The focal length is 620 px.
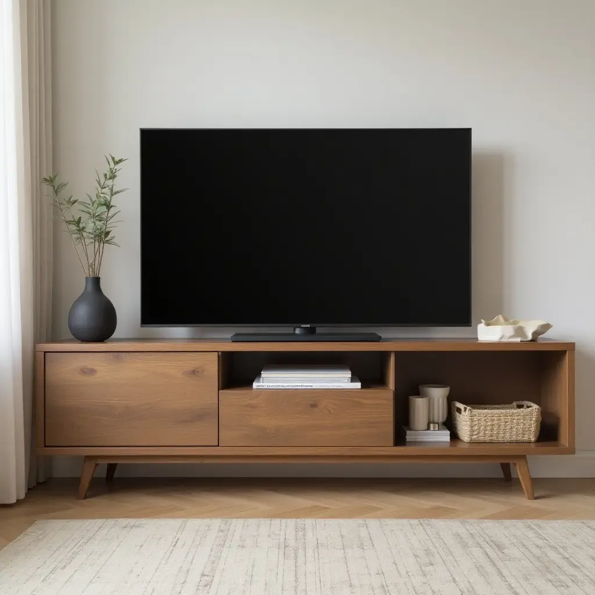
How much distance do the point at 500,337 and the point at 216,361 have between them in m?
1.15

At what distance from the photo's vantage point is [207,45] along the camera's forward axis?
9.43ft

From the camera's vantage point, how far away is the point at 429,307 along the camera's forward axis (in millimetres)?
2686

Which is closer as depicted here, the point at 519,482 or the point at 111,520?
the point at 111,520

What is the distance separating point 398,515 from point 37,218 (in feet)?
6.38

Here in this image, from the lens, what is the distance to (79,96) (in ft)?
9.47

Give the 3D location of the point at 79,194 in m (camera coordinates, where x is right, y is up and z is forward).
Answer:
(-1.01, 0.48, 2.88)

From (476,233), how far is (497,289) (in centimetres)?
28

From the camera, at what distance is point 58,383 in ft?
8.08

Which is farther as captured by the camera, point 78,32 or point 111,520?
point 78,32

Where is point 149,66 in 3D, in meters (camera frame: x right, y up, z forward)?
(-0.69, 1.07, 2.88)

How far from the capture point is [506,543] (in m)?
2.03

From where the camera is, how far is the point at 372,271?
2682 millimetres

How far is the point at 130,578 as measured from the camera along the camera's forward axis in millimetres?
1774

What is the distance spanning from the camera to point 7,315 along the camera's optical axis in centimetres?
239

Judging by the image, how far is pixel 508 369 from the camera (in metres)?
2.81

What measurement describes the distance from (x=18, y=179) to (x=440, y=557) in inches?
82.8

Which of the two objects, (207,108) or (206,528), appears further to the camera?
(207,108)

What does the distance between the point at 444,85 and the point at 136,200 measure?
1527mm

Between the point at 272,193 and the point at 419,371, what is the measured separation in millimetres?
1042

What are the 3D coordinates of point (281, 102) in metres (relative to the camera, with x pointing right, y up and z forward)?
(-0.07, 0.90, 2.87)
